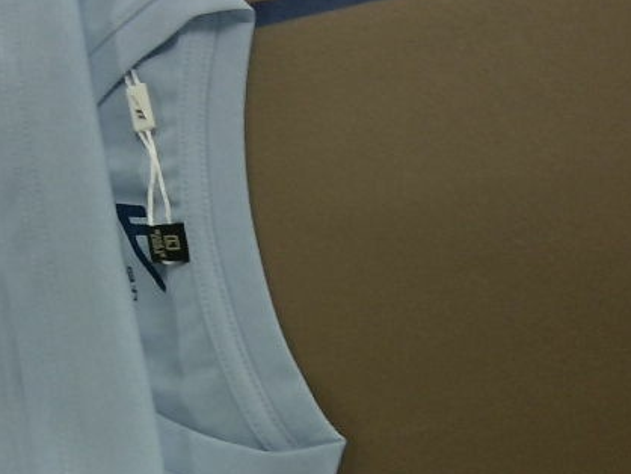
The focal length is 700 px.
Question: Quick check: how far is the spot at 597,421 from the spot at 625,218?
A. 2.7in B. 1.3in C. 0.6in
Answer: A. 2.7in

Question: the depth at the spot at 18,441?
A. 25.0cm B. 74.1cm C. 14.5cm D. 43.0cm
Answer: A. 25.0cm

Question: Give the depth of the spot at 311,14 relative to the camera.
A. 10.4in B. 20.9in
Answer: A. 10.4in

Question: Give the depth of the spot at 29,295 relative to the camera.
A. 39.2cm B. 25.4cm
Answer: B. 25.4cm

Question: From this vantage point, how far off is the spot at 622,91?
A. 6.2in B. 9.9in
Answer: B. 9.9in

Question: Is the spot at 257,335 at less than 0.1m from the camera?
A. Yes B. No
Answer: B. No

